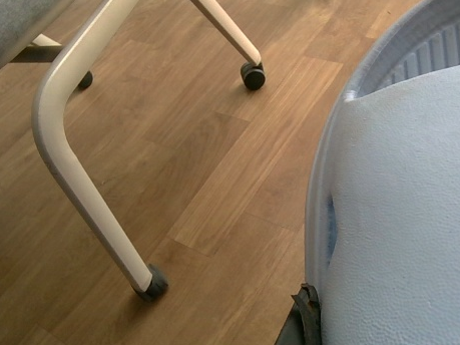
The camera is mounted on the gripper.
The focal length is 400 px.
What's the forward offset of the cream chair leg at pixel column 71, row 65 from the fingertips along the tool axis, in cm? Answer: 36.3
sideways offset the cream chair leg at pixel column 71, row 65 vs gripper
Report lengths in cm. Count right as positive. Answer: -23.5
